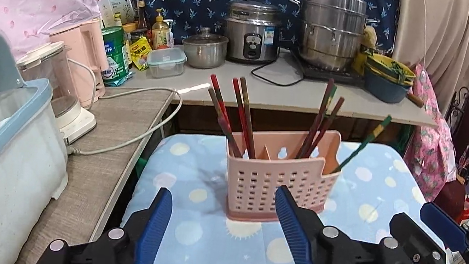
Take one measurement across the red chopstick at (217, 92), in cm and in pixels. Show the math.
Physical size ≈ 6.9 cm
Edges: (212, 74), (226, 120)
Apparent size = √((226 − 212)² + (120 − 74)²) = 48 px
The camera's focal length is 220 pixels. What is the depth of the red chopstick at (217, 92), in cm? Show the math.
Depth = focal length × physical size / apparent size = 220 × 6.9 / 48 = 31.6 cm
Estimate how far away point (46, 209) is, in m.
0.273
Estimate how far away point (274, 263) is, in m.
0.289
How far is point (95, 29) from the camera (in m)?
0.453
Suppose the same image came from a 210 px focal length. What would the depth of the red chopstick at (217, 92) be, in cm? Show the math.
Depth = focal length × physical size / apparent size = 210 × 6.9 / 48 = 30.2 cm
